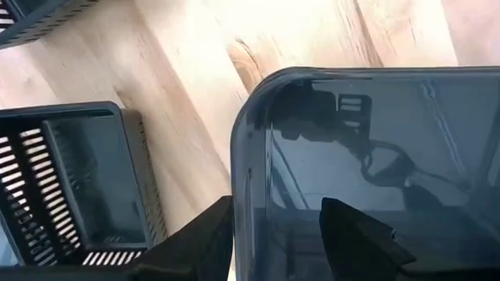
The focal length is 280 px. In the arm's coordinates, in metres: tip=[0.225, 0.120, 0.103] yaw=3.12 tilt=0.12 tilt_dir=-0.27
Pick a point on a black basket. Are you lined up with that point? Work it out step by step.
Black basket: pixel (36, 13)
Where the gripper would land: (284, 137)
Gap right in the picture ≈ -0.139 m
Gap up in the picture ≈ 0.078 m
Picture right, in the arm's axes = (cos(yaw), sin(yaw)) = (cos(3.12), sin(3.12)) = (-1.000, 0.022)
Picture up, in the arm's axes = (-sin(yaw), cos(yaw)) = (-0.022, -1.000)
Move = gap right · picture right + gap up · picture up = -0.139 · (-1.000, 0.022) + 0.078 · (-0.022, -1.000) = (0.137, -0.081) m
Goal = tip + move = (0.225, 0.120) + (0.137, -0.081) = (0.362, 0.039) m
Distance to move = √(0.137² + (-0.081)²) = 0.159 m
Lined up (within 0.02 m)? 0.159 ≥ 0.02, so no
